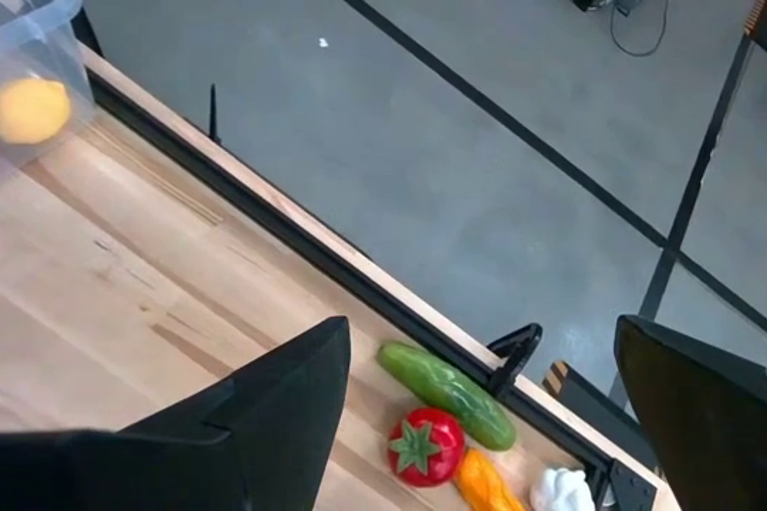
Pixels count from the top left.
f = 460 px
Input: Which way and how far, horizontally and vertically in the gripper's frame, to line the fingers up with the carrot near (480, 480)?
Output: It's 0.019 m right and 0.293 m down in the gripper's frame.
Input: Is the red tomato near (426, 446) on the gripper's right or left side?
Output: Left, that's it.
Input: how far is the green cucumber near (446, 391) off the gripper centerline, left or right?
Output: Just about 0.013 m left.
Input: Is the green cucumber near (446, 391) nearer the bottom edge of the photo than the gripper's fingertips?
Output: Yes.
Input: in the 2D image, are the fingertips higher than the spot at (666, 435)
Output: Yes.
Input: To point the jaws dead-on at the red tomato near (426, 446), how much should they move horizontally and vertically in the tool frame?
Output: Move 0.029 m left and 0.235 m down.
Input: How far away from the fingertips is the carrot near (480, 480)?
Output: 0.376 m from the fingertips.
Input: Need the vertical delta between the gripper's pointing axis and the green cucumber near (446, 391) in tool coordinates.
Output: Roughly 0.224 m down.
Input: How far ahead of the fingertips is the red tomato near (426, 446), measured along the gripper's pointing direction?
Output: 0.216 m more.
